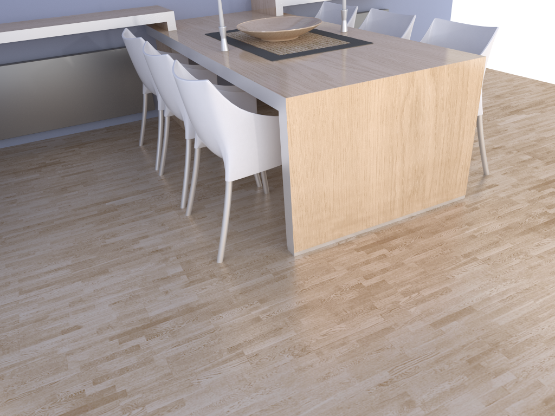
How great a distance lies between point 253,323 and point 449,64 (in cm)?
136

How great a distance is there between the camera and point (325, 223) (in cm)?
213

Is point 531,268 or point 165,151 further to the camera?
point 165,151

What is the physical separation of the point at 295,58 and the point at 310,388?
1536mm

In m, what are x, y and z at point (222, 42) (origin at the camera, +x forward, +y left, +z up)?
(2.56, 0.29, 0.88)

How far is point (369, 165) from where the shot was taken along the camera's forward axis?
210 centimetres

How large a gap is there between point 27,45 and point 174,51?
1025mm

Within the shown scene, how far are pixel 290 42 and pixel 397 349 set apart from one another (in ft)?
5.82

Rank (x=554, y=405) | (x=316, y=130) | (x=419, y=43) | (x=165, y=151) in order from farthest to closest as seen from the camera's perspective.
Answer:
(x=165, y=151) → (x=419, y=43) → (x=316, y=130) → (x=554, y=405)

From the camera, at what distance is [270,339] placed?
1703 mm

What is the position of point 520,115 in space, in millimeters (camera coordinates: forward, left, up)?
(3486, -1759, 674)

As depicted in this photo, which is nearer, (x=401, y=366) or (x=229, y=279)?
(x=401, y=366)

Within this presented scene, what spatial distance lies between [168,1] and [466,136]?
251cm

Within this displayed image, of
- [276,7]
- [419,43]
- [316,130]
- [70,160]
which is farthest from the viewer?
[276,7]

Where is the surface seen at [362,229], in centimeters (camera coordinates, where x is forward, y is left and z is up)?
(225, -40, -10)

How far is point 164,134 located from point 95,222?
673mm

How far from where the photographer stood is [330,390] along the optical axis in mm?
1500

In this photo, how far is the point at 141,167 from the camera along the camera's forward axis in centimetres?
309

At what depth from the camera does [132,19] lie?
124 inches

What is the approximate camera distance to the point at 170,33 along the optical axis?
10.5 ft

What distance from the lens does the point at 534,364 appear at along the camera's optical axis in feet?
5.04

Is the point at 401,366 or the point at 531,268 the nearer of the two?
the point at 401,366

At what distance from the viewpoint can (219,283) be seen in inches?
78.7
